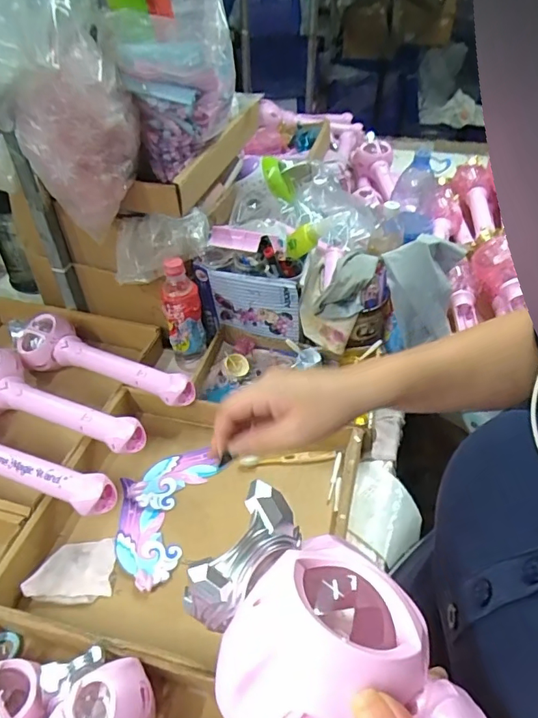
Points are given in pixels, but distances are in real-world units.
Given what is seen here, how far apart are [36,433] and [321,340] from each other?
1.571 feet

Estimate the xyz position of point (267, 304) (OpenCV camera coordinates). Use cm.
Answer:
(-0.3, -9.0, 81.9)

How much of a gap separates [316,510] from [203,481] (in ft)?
0.54

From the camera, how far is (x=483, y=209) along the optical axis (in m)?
1.19

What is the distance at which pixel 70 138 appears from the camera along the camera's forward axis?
609 millimetres

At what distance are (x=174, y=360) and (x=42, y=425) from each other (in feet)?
0.76

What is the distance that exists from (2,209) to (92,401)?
0.39m

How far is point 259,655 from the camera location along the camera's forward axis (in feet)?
0.59

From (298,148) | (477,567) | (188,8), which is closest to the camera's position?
(477,567)

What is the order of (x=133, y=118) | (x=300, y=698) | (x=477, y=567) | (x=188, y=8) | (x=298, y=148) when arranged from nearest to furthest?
(x=300, y=698) → (x=477, y=567) → (x=133, y=118) → (x=188, y=8) → (x=298, y=148)

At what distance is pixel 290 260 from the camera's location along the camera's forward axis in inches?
32.23

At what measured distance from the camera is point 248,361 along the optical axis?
86.8cm

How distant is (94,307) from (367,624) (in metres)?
0.81

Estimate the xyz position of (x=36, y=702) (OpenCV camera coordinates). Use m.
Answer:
(-0.214, 0.316, 0.450)

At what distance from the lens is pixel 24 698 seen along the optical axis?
45.6 cm

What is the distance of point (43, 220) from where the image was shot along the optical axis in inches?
30.57

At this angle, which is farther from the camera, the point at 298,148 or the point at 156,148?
the point at 298,148

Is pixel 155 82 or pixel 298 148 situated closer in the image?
pixel 155 82

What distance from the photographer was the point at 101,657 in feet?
1.57

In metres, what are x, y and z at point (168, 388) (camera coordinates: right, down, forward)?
(-0.148, 0.043, 0.724)

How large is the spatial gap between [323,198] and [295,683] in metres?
0.97

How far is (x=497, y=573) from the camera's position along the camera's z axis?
8.62 inches

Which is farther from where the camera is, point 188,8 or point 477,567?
point 188,8
